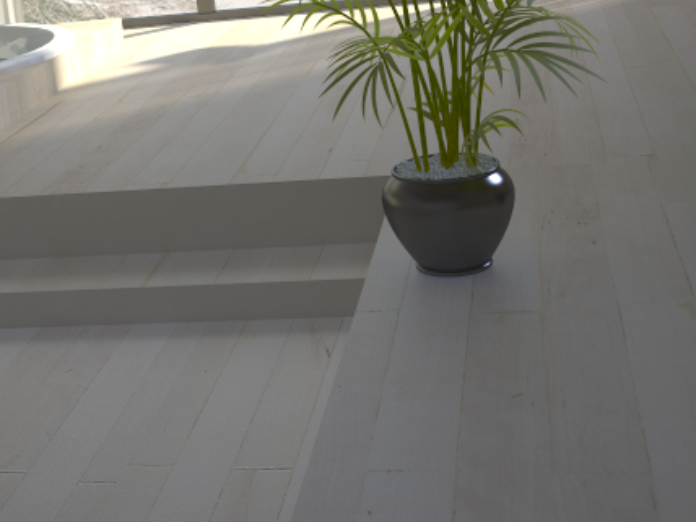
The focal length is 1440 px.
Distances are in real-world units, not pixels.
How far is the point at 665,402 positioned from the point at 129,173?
2.02 meters

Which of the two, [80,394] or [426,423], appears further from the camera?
[80,394]

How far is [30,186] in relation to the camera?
12.8 feet

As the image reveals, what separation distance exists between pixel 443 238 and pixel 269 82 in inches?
91.8

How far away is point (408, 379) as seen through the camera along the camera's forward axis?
7.94ft

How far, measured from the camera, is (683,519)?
1933mm

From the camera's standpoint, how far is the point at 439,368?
245cm

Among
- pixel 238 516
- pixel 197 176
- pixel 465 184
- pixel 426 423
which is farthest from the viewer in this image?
pixel 197 176

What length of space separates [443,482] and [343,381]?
0.40m

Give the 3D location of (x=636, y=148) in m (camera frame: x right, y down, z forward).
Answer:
(0.71, -0.28, 3.68)

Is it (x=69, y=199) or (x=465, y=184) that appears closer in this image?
(x=465, y=184)

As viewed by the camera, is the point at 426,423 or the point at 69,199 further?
the point at 69,199

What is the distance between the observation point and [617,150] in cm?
369

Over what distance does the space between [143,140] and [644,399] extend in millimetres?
2345

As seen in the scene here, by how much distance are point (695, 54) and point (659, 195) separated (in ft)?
5.31

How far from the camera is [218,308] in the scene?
11.6 ft

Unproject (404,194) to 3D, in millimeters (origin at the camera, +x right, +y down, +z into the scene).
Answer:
(107, -129, 2802)

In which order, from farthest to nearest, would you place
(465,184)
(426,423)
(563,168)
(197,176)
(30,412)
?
(197,176) → (563,168) → (30,412) → (465,184) → (426,423)

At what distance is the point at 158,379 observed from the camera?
3211 millimetres

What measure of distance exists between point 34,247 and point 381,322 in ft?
4.80

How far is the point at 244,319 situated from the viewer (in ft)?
11.6

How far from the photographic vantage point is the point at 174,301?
11.6ft

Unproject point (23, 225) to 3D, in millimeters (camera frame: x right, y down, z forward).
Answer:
(-863, -89, 3808)
